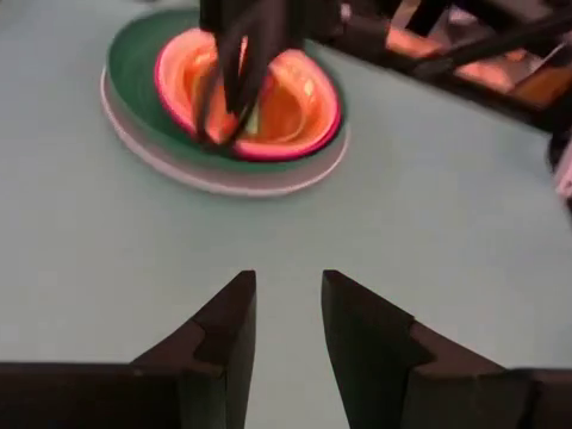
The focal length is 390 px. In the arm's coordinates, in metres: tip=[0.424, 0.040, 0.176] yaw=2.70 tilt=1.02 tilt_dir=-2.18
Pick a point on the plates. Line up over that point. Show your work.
Plates: pixel (286, 110)
Where the gripper would land: (195, 412)
Gap right in the image ≈ 0.069 m
Gap up in the image ≈ 0.294 m
Image right, in the arm's axes = (cos(yaw), sin(yaw)) = (cos(2.70), sin(2.70)) = (-0.904, 0.427)
Image up, in the arm's axes = (-sin(yaw), cos(yaw)) = (-0.427, -0.904)
Move = gap right × image right + gap up × image up = 0.069 × (-0.904, 0.427) + 0.294 × (-0.427, -0.904) = (-0.188, -0.236) m
Target = tip + move = (0.424, 0.040) + (-0.188, -0.236) = (0.236, -0.196) m
Distance to move = √((-0.188)² + (-0.236)²) = 0.302 m
Lined up before the move (within 0.02 m)? 0.302 ≥ 0.02, so no
